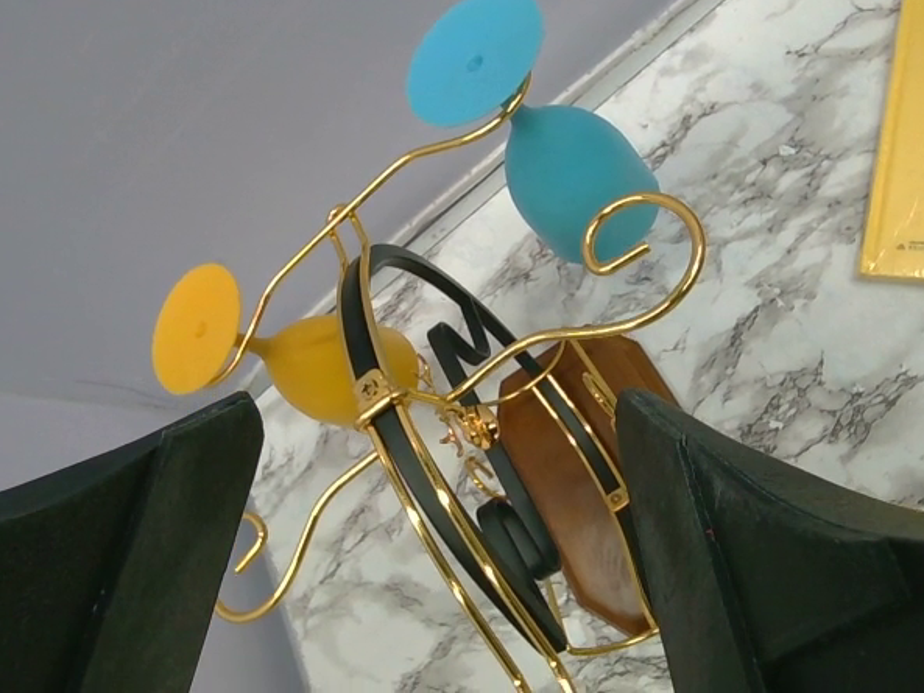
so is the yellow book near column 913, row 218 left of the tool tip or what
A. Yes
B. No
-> B. No
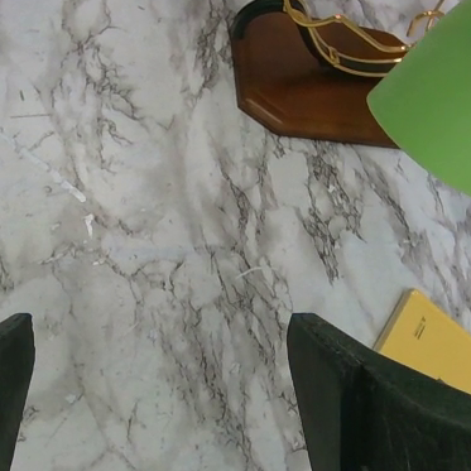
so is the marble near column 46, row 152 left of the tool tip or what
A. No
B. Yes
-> B. Yes
